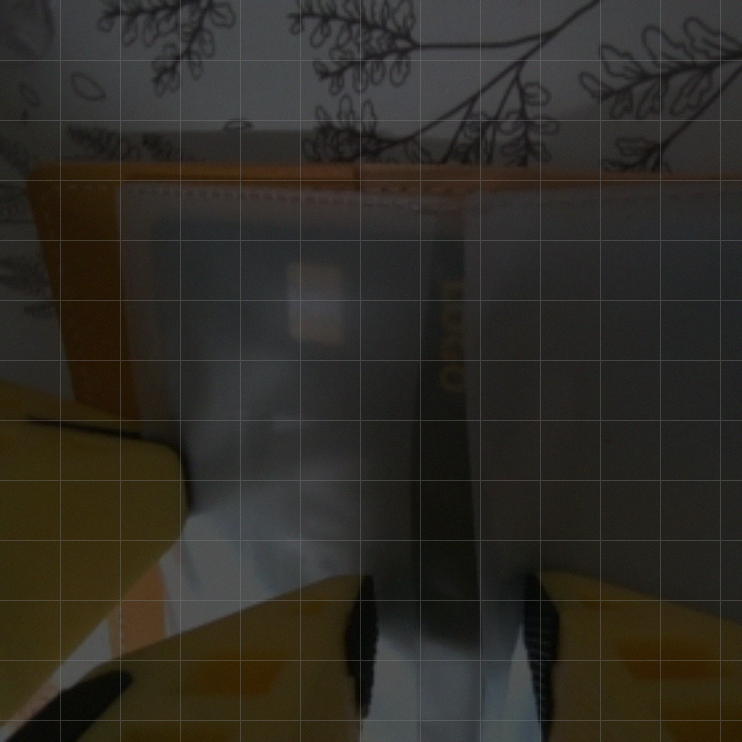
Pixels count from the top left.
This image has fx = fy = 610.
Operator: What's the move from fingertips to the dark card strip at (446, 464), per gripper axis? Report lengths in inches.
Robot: Left by 0.0 inches, up by 0.9 inches and forward by 0.1 inches
